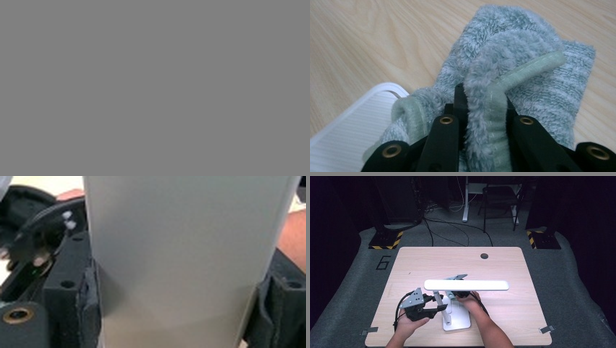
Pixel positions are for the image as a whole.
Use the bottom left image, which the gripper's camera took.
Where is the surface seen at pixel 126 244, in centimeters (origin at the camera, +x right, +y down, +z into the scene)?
(-0.6, -0.4, 7.9)

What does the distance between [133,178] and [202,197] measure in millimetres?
14

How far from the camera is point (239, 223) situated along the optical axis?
7.3 centimetres

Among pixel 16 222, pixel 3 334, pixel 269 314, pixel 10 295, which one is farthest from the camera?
pixel 10 295

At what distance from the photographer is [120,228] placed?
0.250ft

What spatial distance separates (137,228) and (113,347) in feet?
0.162

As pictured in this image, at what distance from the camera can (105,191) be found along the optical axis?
71mm

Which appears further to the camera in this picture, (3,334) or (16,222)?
(16,222)

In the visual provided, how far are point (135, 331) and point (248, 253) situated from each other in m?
0.040

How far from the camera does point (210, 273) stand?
0.083 meters

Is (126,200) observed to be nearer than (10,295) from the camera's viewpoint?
Yes

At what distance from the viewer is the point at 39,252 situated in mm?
214

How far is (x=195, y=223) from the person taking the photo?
74mm

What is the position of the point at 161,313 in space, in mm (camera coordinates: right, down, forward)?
(2, 13, 93)

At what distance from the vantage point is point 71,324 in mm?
75

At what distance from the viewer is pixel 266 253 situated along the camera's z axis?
7.8 cm

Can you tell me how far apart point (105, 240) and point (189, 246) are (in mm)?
19
